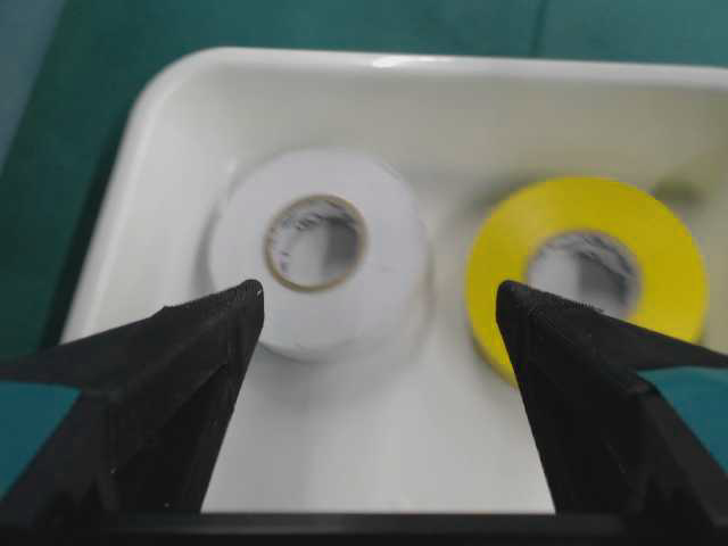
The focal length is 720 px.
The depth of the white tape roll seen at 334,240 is 10.3 in.
